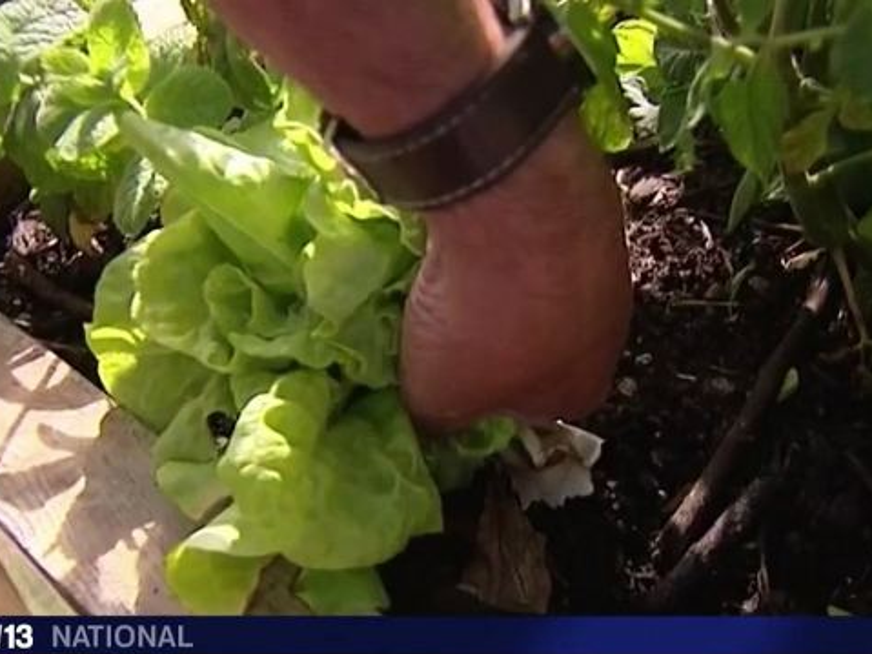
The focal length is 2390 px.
**How far is the surface at column 392, row 516 to the green lettuce seen at column 273, row 365?**
The distance is about 7.2 cm.

**Find the distance between the surface at column 497, row 330 and the camera.**
Estimated at 76.9 cm.

**Please report the distance between the lens and the green lettuce seen at column 273, row 365.**
It's roughly 84.7 cm from the lens.

**Let me know the depth of the branch on soil seen at column 741, row 427.**
89.1 cm.

